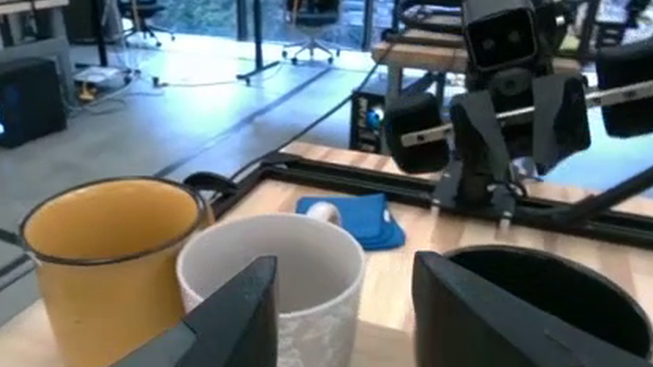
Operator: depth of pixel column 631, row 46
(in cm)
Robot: The camera is 34.7 cm from pixel column 631, row 46.
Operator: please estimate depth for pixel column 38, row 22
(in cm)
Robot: Looks like 357.1 cm.
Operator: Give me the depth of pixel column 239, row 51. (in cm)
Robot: The camera is 542.2 cm from pixel column 239, row 51.
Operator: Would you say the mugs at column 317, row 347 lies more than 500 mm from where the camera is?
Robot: No
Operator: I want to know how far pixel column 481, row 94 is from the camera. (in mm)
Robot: Roughly 379 mm from the viewpoint.
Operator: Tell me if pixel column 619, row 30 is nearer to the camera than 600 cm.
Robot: Yes
